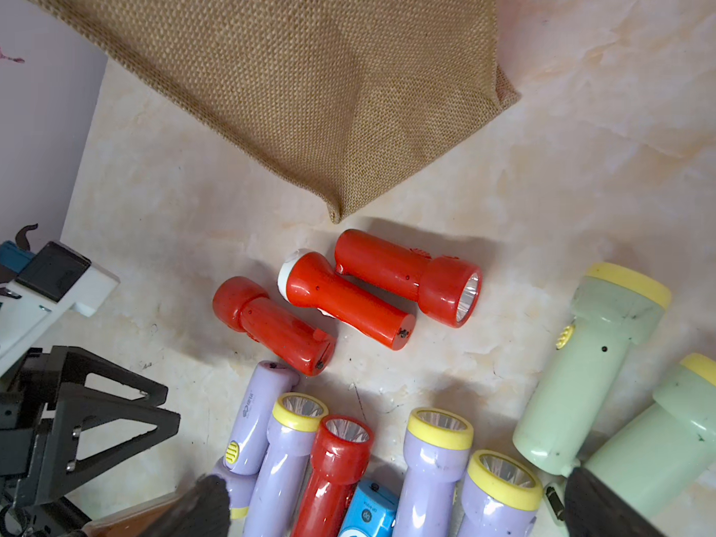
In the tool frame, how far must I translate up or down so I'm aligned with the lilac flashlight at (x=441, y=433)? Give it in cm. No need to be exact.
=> 9 down
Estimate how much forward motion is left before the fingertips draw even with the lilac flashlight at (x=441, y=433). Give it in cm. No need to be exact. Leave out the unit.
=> 10
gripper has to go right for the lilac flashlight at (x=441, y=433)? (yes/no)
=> Yes
